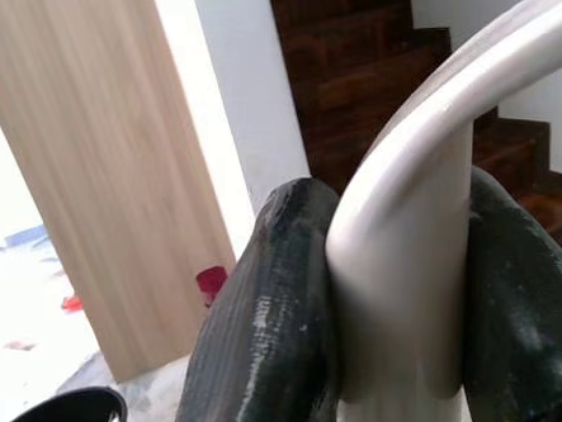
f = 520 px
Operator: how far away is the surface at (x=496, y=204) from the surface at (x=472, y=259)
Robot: 1.0 cm
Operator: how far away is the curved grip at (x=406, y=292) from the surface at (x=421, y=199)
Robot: 1.3 cm
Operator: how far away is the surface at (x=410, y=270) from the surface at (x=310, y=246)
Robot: 1.3 cm
